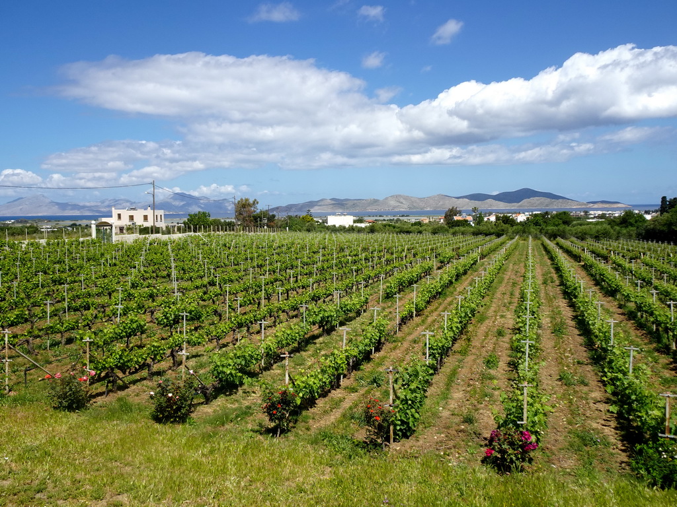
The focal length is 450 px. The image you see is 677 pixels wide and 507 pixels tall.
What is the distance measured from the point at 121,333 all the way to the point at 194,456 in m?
8.04

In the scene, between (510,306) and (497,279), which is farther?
(497,279)

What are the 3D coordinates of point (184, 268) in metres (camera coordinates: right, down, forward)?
(-9.95, 0.96, 28.91)

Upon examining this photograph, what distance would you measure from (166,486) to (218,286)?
18720 millimetres

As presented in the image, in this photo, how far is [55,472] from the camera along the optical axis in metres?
6.52

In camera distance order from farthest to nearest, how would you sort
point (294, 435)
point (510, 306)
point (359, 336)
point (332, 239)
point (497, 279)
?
1. point (332, 239)
2. point (497, 279)
3. point (510, 306)
4. point (359, 336)
5. point (294, 435)

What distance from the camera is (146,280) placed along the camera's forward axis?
88.3 ft

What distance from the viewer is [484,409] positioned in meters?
10.5

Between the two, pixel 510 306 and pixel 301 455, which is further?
pixel 510 306

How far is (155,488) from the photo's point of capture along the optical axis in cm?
635

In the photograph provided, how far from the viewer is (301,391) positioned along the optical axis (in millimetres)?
9992

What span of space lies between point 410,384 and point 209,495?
4692 millimetres

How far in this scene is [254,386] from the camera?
12.0m

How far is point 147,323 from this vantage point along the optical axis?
1869 cm

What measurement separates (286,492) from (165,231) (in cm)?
6657

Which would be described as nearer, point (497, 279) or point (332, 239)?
point (497, 279)

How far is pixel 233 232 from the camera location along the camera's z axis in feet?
236

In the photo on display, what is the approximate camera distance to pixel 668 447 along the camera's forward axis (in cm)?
738

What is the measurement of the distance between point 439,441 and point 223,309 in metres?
14.0

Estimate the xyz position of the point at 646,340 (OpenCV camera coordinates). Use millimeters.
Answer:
(11149, 3143, 16141)

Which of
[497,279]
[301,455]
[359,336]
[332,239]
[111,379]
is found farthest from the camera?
[332,239]

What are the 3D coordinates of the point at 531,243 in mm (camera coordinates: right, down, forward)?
(31318, -1660, 72312)

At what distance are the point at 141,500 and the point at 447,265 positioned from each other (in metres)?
34.0
